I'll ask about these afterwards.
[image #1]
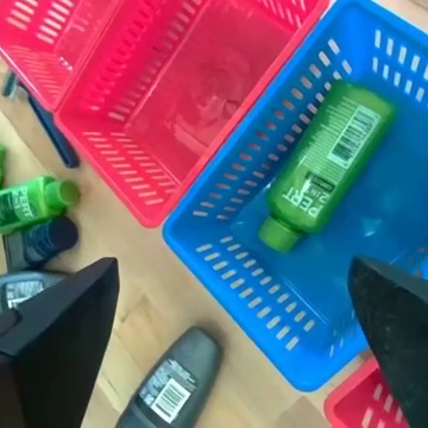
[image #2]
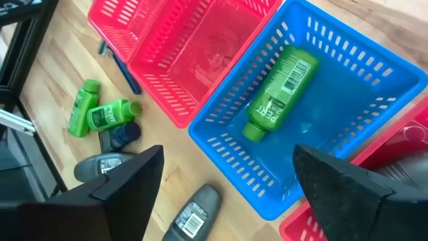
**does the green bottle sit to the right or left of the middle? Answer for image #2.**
Right

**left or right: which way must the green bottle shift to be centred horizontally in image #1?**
Left

